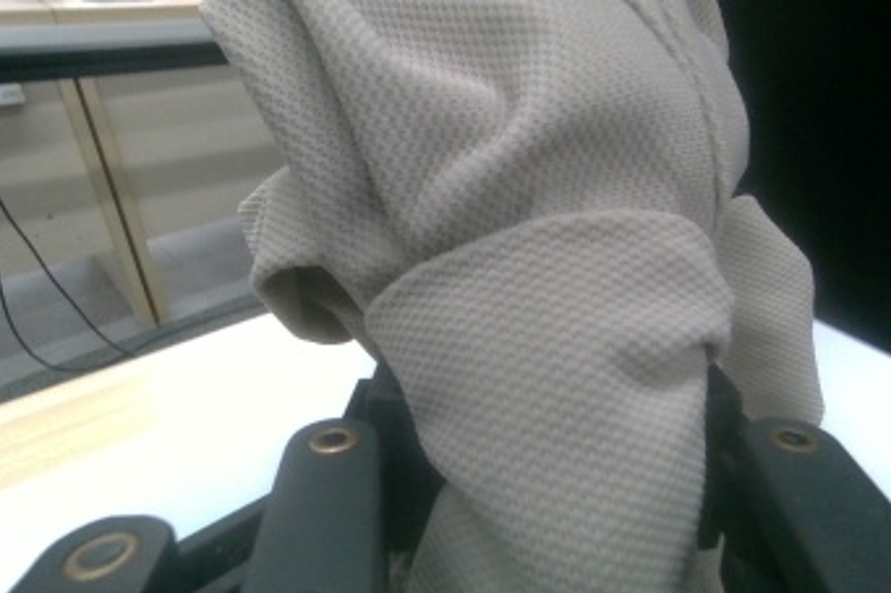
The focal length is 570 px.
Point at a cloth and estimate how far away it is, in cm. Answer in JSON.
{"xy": [500, 228], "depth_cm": 7.3}
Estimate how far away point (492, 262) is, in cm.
7.1
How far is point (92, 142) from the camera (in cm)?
116.2
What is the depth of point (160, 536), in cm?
5.9
